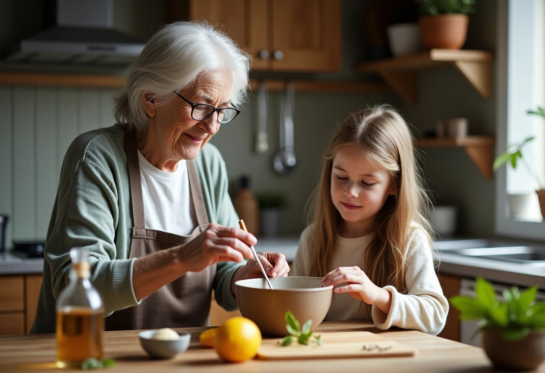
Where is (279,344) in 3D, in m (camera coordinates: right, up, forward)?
(0.01, -0.29, 1.19)

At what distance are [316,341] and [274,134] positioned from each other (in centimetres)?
228

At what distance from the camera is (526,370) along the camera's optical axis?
1.06 metres

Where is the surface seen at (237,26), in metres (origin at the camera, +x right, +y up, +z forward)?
(-0.16, 0.75, 3.01)

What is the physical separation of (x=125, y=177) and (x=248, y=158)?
70.5 inches

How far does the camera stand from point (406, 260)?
1.58 meters

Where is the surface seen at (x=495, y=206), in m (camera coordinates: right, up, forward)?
(1.03, -0.09, 2.97)

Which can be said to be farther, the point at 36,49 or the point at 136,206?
the point at 36,49

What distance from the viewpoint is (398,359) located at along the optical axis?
1.12 metres

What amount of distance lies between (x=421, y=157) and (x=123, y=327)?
86.7 inches

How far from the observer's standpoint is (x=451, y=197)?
323 centimetres

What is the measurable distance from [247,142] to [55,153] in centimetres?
96

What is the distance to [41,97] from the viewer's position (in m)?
2.99

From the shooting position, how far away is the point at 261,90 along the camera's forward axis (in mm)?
3324

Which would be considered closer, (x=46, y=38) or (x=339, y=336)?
(x=339, y=336)

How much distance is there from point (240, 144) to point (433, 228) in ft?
3.49

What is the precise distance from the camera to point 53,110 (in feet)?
9.87

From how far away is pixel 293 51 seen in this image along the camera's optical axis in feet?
10.2

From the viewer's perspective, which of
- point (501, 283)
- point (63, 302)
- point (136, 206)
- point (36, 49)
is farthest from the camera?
point (36, 49)

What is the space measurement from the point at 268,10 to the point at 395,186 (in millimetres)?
1621

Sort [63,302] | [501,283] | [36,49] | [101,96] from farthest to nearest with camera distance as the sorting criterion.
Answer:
1. [101,96]
2. [36,49]
3. [501,283]
4. [63,302]

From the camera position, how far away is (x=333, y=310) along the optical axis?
1.71 meters

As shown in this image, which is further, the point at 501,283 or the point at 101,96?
the point at 101,96
